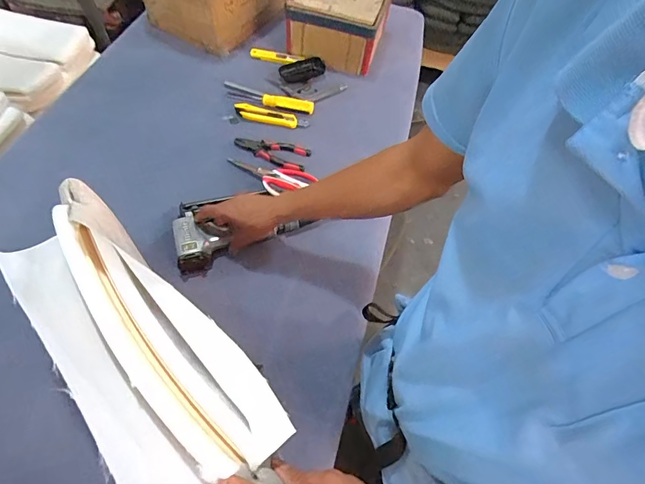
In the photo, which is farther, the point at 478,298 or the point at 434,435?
the point at 434,435

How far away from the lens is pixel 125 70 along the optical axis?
85.1 cm

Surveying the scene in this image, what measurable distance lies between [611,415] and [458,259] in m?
0.143

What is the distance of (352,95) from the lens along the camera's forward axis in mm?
922

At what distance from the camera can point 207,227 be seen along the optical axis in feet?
2.293

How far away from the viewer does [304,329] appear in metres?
0.639

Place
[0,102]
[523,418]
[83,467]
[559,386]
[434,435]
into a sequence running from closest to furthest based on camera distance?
[559,386] < [523,418] < [434,435] < [83,467] < [0,102]

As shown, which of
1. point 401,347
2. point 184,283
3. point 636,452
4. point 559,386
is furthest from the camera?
point 184,283

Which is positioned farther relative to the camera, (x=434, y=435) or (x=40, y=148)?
(x=40, y=148)

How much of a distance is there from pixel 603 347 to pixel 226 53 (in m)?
1.049

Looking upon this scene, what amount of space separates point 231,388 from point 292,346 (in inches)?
10.04

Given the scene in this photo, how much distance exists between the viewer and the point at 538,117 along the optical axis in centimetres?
24.2

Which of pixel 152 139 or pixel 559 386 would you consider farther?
pixel 152 139

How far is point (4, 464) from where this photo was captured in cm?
49.2

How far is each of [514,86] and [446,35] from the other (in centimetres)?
202.9

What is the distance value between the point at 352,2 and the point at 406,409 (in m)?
0.889

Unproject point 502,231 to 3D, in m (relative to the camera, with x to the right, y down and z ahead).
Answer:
(0.120, -0.007, 0.260)

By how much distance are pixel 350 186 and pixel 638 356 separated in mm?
375

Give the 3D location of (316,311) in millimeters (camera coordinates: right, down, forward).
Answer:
(-9, 118, 660)

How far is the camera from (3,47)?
1420 millimetres

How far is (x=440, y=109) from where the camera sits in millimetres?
363

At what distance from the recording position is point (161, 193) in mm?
733

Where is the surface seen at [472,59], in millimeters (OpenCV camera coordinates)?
(122, -149, 317)
